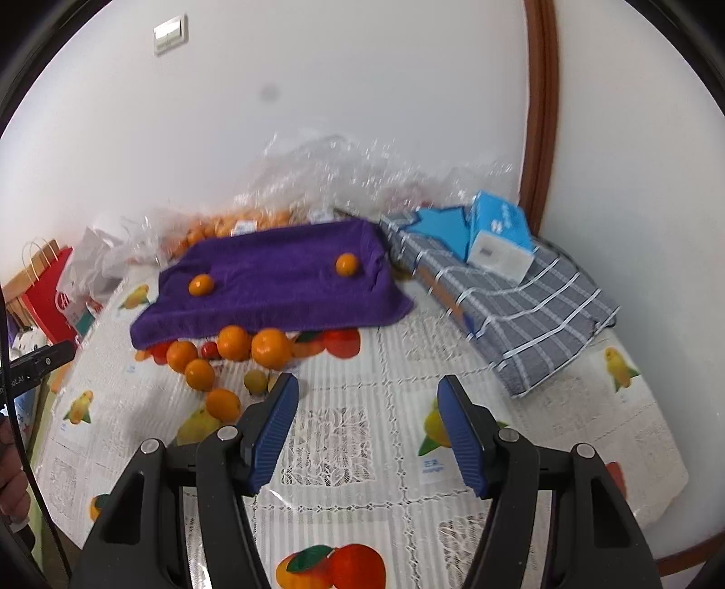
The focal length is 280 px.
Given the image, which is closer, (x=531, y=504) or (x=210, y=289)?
(x=531, y=504)

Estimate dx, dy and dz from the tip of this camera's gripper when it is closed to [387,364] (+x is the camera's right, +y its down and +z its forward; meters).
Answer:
(0.019, 0.021, 0.157)

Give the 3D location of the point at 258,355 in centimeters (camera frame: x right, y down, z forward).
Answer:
(-11.2, 4.8, 26.6)

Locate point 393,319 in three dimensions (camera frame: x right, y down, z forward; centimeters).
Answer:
(3.0, 1.3, 32.4)

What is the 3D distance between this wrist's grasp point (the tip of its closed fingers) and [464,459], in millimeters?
63

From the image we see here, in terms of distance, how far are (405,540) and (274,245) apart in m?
0.461

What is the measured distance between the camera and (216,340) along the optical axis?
0.314 meters

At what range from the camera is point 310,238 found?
1.522ft

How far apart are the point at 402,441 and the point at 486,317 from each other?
14.6cm

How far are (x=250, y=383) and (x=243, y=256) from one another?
0.921ft

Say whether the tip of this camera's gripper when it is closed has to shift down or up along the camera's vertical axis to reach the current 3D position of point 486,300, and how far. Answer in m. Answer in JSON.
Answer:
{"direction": "up", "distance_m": 0.045}

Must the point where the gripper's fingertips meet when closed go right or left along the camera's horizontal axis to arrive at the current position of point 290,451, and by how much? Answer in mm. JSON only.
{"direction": "left", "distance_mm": 69}

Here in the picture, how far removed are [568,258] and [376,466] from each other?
1.643 ft

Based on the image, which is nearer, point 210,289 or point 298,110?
point 210,289

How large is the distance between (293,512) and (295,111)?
630 millimetres

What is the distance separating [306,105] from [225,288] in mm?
394

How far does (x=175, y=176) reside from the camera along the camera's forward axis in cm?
48.6

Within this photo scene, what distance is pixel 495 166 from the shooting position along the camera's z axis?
521 millimetres

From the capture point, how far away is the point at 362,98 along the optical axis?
44.4 cm

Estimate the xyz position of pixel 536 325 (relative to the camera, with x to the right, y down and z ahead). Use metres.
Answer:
(0.196, 0.020, 0.283)

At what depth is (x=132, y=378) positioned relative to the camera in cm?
26.5

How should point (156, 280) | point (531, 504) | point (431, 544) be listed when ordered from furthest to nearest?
point (156, 280) → point (431, 544) → point (531, 504)

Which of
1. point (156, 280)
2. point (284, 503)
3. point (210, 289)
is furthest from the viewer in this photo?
point (156, 280)

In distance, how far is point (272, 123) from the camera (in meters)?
0.457

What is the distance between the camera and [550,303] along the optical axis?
0.315m

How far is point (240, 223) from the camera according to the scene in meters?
0.501

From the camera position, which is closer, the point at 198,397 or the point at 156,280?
the point at 198,397
